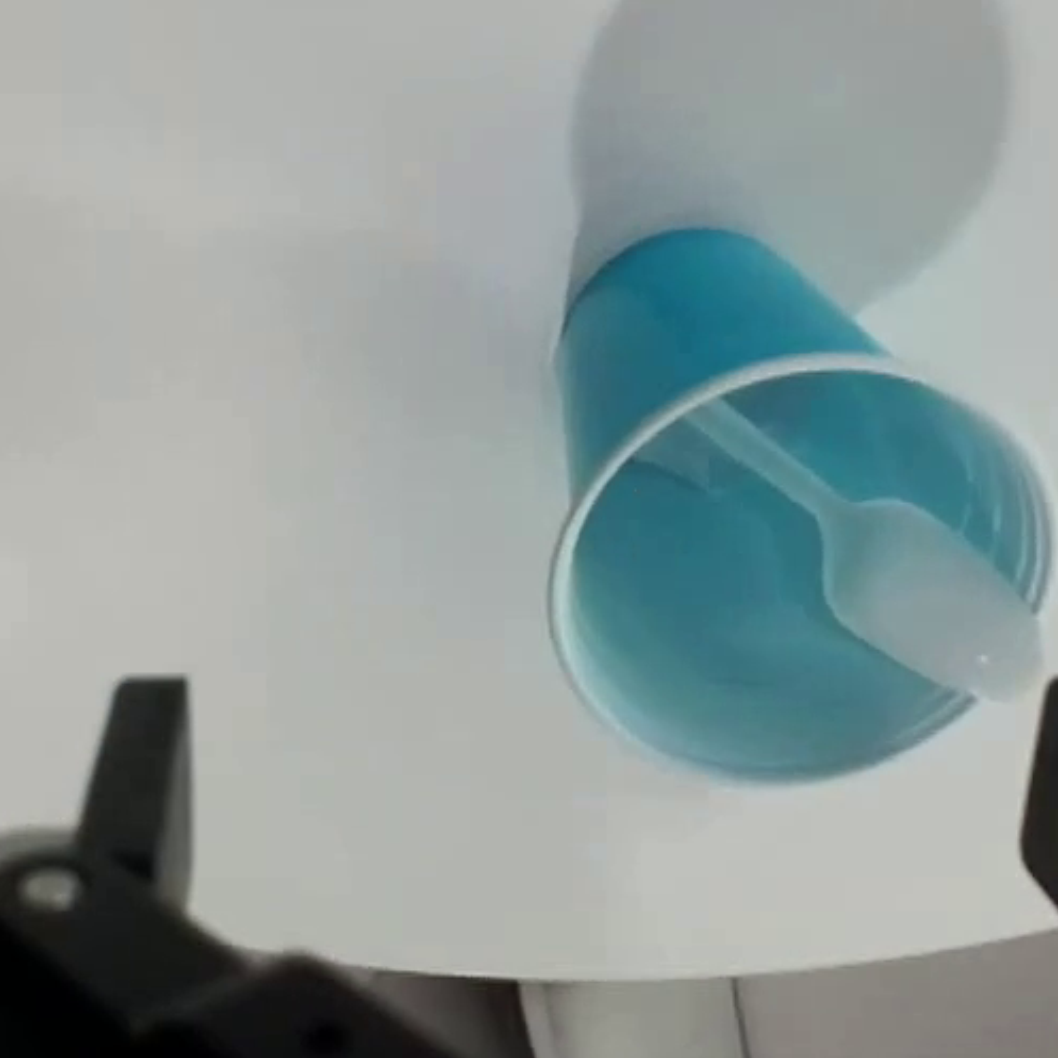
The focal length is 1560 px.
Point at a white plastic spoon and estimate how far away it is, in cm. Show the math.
Position in the image: (920, 592)
Edges: (826, 594), (899, 500)
Size in the image = sqrt((899 - 826)**2 + (594 - 500)**2) = 119 px
Real size ~ 2.5 cm
Depth = focal length * real size / size in the image = 1560 * 2.5 / 119 = 32.8 cm
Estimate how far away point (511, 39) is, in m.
0.359
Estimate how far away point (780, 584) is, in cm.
35.3
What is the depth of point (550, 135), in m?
0.370
